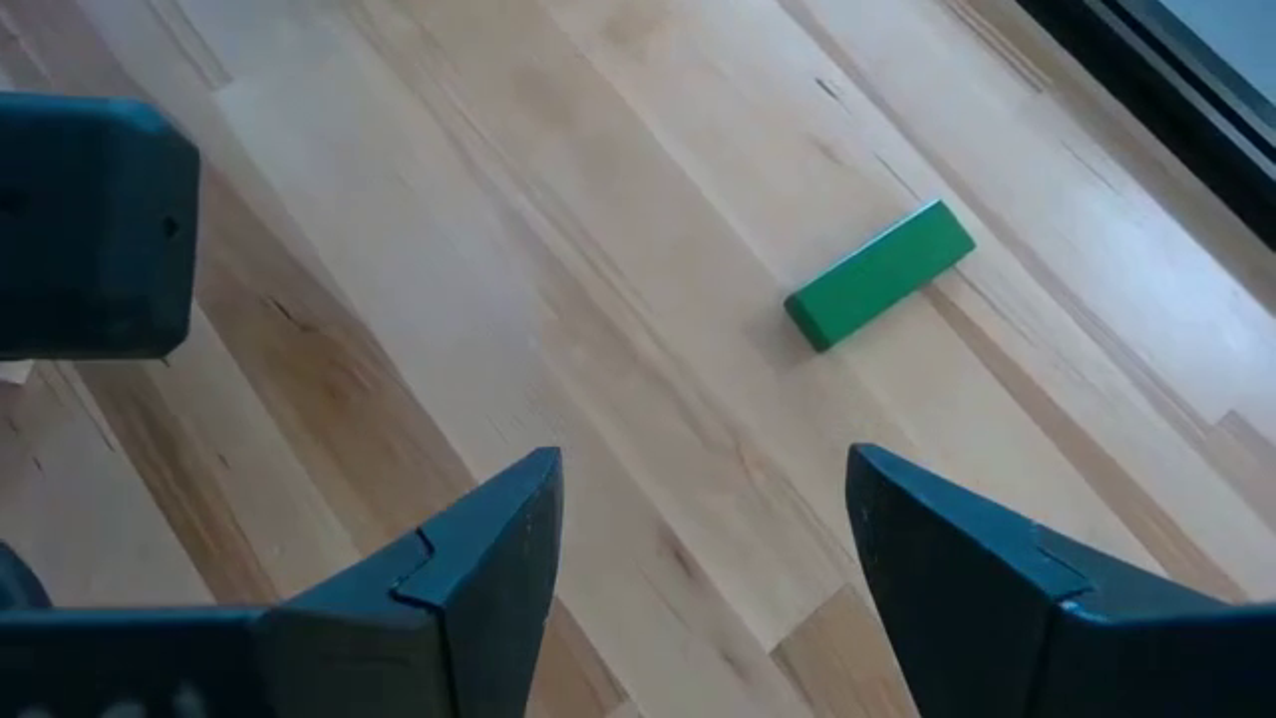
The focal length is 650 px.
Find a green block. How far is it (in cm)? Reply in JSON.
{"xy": [920, 248], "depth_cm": 24.8}
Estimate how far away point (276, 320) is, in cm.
23.5
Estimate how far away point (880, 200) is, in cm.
26.7
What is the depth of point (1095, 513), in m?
0.240
